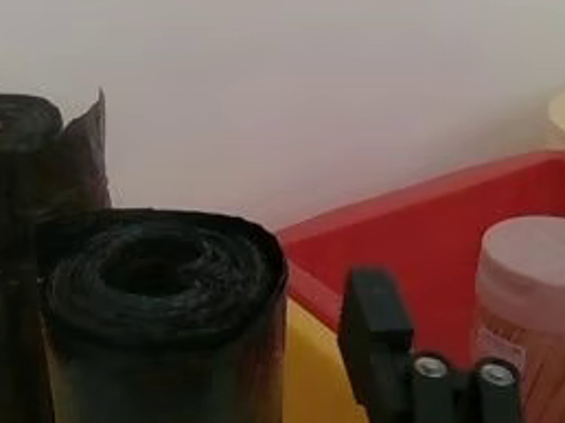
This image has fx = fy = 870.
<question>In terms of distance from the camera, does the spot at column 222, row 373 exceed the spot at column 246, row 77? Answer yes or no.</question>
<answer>no</answer>
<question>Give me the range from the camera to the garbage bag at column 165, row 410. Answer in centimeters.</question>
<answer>approximately 15.1 centimeters</answer>
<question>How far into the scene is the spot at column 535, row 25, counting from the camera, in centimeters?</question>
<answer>approximately 49.6 centimeters</answer>
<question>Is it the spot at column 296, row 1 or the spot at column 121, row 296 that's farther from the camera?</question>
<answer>the spot at column 296, row 1</answer>
